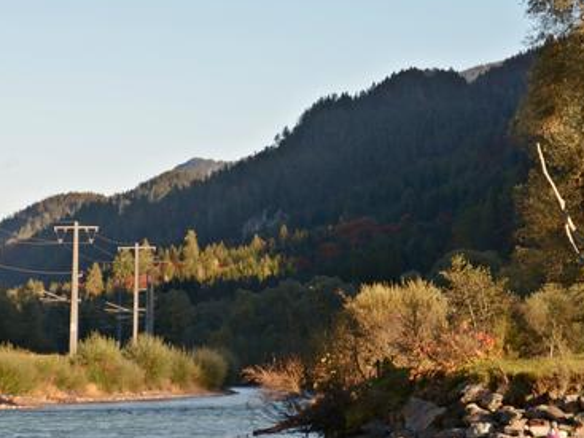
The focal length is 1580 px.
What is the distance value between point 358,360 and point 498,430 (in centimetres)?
1116

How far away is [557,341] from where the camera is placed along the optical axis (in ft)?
111

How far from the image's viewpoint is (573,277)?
140 ft

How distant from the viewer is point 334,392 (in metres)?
37.2

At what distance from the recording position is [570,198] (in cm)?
4375

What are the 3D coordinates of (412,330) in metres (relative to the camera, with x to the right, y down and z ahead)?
(2.95, 2.70, 38.63)

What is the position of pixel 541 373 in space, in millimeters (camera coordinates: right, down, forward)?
(4479, 2766, 28343)

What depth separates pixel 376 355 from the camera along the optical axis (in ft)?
125

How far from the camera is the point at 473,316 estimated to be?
37.9 m

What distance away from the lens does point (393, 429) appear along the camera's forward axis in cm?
3238

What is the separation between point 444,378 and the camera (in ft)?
105

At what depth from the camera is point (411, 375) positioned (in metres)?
34.1

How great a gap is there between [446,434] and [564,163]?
44.6 ft

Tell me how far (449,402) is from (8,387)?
4694 cm

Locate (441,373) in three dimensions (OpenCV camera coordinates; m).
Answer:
(3.08, 3.16, 32.58)
